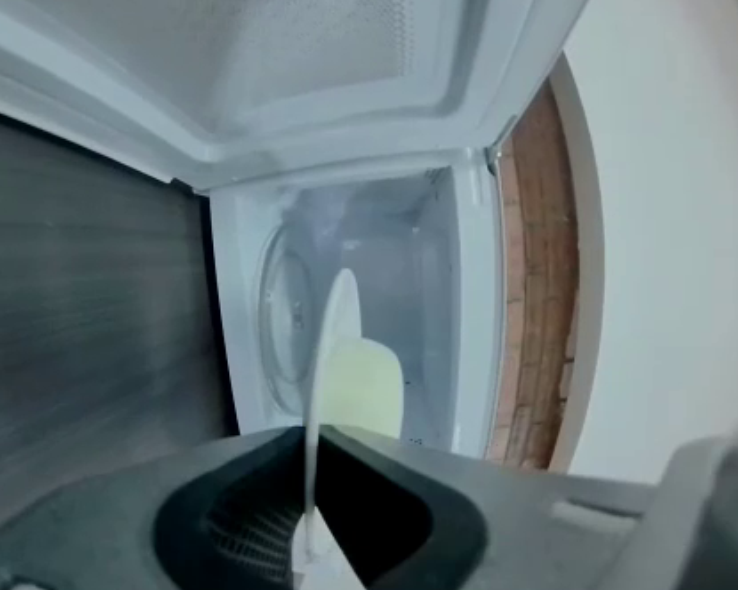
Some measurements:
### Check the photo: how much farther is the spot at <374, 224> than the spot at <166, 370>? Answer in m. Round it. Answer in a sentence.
Along the depth axis, the spot at <374, 224> lies beyond the spot at <166, 370> by 0.29 m.

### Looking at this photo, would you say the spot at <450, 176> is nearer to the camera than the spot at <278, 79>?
no

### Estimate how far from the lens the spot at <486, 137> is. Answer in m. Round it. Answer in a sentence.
The distance from the camera to the spot at <486, 137> is 0.16 m.

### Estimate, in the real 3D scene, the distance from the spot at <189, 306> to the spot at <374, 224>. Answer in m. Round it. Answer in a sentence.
The distance of the spot at <189, 306> from the spot at <374, 224> is about 0.33 m.

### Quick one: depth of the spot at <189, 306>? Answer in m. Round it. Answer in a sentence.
The distance from the camera to the spot at <189, 306> is 0.20 m.

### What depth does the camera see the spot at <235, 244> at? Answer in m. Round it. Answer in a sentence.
From the viewpoint of this photo, the spot at <235, 244> is 0.21 m away.

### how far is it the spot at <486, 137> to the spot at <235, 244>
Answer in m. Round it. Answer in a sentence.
Measured in 3D, the distance from the spot at <486, 137> to the spot at <235, 244> is 0.21 m.

